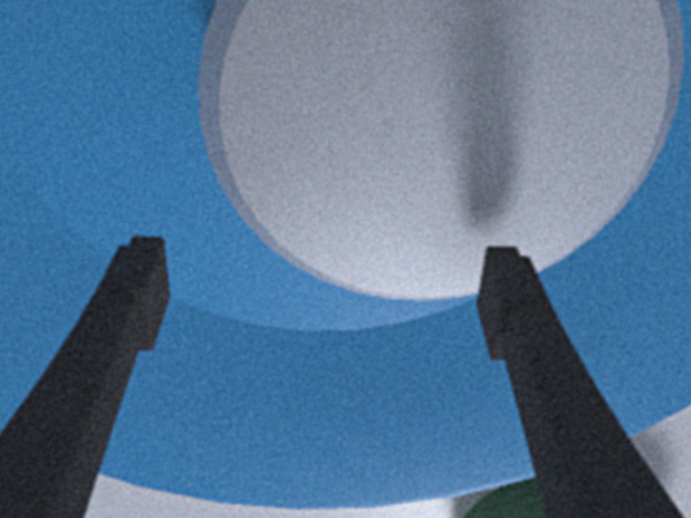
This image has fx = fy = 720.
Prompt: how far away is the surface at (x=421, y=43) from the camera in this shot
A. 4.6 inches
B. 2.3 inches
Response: A

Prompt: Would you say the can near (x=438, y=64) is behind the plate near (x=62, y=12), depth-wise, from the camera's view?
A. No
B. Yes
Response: A

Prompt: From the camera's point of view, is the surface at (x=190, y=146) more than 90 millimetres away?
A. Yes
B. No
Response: A

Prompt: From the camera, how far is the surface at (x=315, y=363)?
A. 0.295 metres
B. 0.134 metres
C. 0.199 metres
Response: C

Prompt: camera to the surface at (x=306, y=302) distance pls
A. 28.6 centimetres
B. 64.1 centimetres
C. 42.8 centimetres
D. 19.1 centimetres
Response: D

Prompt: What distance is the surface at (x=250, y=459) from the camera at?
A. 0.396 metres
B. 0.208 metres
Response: B

